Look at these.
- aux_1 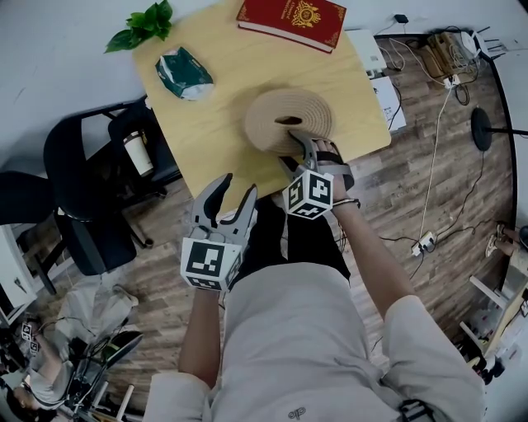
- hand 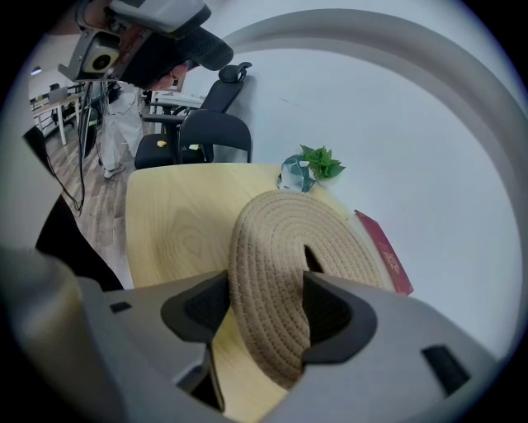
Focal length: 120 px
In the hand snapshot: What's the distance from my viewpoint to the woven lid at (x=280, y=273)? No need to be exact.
0.10 m
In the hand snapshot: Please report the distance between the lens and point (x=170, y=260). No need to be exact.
0.12 m
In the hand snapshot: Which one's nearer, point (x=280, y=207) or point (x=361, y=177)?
point (x=280, y=207)
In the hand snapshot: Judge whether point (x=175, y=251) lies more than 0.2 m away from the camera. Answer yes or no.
no
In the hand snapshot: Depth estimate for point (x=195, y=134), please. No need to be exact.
0.54 m
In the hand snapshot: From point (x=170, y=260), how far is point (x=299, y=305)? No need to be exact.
0.15 m
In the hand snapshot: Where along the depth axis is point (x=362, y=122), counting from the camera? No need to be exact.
0.35 m
